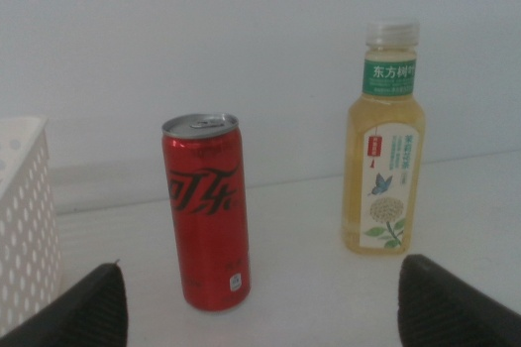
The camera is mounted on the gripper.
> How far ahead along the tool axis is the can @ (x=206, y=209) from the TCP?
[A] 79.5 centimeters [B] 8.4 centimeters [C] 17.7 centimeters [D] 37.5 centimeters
C
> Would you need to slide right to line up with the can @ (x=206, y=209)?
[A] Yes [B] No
B
